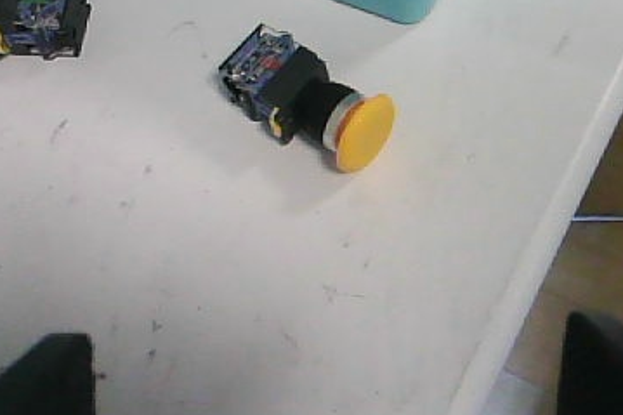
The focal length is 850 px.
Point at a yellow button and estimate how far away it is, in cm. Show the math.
Pixel: (368, 125)
Opposite edges: (345, 170), (382, 95)
Apparent size = √((382 − 345)² + (170 − 95)²) = 84 px
Real size ≈ 3.6 cm
Depth = focal length × real size ÷ apparent size = 850 × 3.6 ÷ 84 = 36.4 cm
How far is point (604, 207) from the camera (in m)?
1.211
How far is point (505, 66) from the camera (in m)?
0.406
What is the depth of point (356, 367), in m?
0.340
